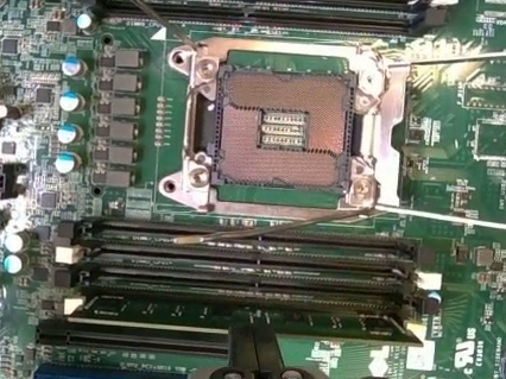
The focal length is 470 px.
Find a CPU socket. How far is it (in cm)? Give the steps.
Location: (261, 127)
Edge pixels: (184, 122), (390, 137)
Size in the image = sqrt((390 - 184)^2 + (137 - 122)^2) = 207 px
Physical size: about 8.6 cm
Distance = focal length * physical size / size in the image = 470 * 8.6 / 207 = 19.5 cm
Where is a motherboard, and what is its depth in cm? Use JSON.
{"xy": [378, 88], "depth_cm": 19.9}
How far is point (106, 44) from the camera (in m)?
0.206
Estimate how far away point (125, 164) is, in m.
0.206
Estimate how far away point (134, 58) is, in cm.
19.9
